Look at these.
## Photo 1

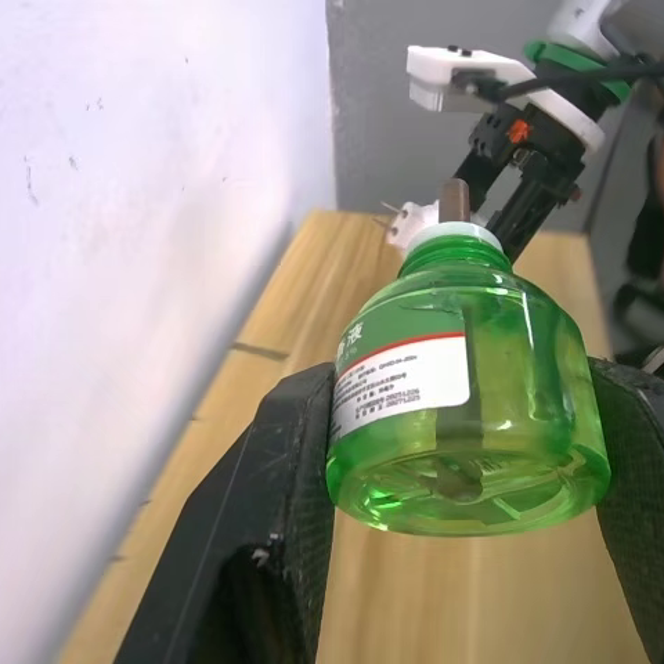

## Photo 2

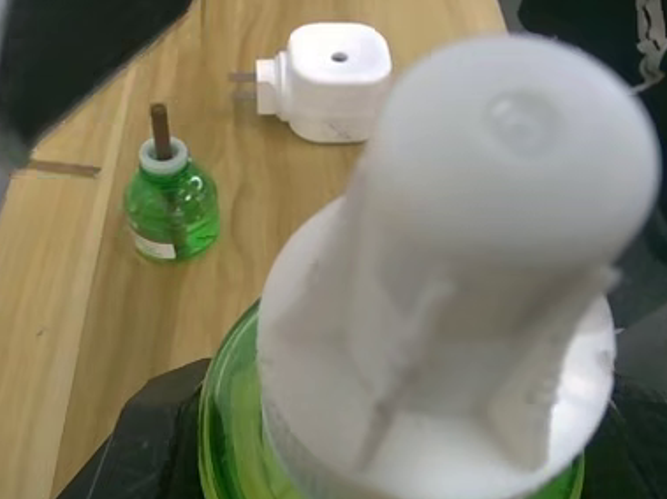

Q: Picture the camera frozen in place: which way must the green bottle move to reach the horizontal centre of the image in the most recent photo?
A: right
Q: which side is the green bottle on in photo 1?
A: right
